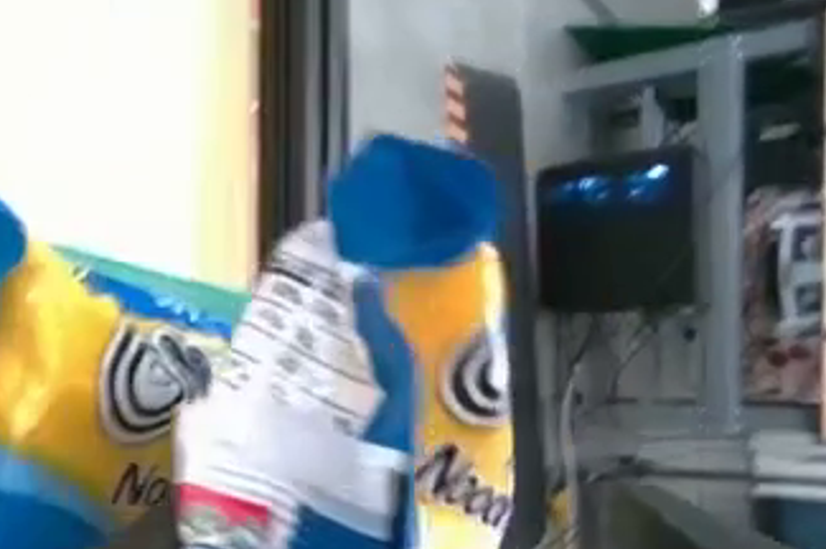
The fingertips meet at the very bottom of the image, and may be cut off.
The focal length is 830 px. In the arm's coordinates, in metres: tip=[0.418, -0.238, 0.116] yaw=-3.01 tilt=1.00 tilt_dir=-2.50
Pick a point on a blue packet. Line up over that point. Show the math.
Blue packet: at (352, 372)
Going straight down, the gripper lands at: (392, 534)
Offset right in the image: about -0.013 m
Offset up in the image: about 0.020 m
Image right, in the arm's axes = (cos(yaw), sin(yaw)) = (cos(-3.01), sin(-3.01)) = (-0.991, -0.131)
Image up, in the arm's axes = (-sin(yaw), cos(yaw)) = (0.131, -0.991)
Move = offset right * image right + offset up * image up = -0.013 * (-0.991, -0.131) + 0.020 * (0.131, -0.991) = (0.016, -0.018) m
Goal = tip + move = (0.418, -0.238) + (0.016, -0.018) = (0.434, -0.256) m
Length of the move = sqrt(0.016^2 + (-0.018)^2) = 0.024 m
Lined up already (within 0.02 m)? 0.024 >= 0.02, so no
